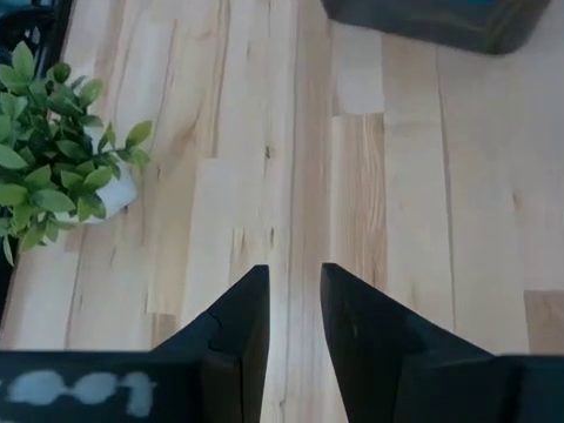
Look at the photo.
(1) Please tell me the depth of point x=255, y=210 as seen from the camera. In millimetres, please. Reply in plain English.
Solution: That's 341 millimetres.
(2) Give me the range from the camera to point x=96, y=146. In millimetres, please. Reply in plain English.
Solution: I'd estimate 326 millimetres.
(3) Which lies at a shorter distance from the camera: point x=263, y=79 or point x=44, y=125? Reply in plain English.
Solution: Should be point x=44, y=125.
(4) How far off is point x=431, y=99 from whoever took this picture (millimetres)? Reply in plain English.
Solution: Estimated at 319 millimetres.
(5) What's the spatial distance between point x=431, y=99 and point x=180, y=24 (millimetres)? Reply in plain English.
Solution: Best guess: 294 millimetres.
